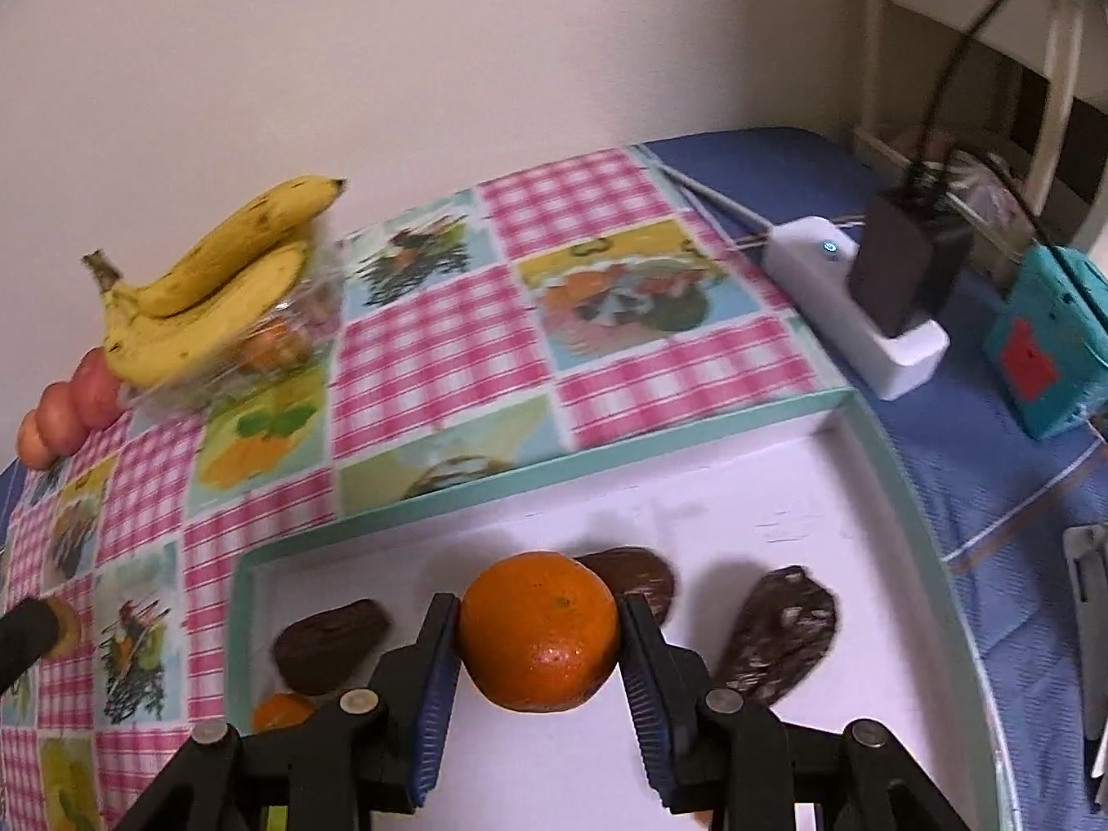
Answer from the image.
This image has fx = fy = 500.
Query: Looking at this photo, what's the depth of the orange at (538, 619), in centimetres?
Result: 9.6 cm
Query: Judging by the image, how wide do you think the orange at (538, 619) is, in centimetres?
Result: 3.4 cm
